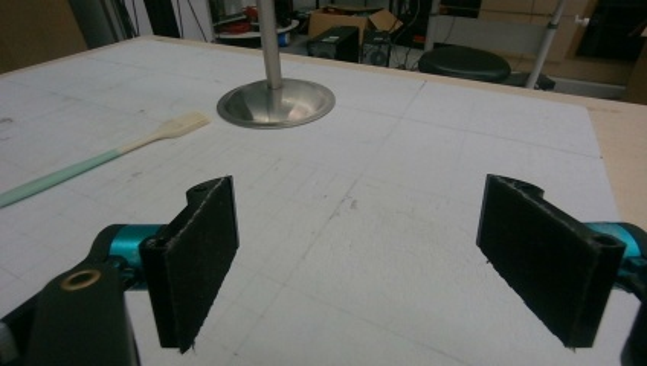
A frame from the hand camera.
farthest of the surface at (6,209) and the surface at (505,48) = surface at (505,48)
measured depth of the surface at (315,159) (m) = 0.318
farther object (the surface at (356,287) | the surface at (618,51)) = surface at (618,51)
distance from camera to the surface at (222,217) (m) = 0.091
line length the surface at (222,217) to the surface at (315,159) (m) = 0.230
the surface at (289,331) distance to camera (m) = 0.182
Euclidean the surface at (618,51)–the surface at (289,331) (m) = 2.643
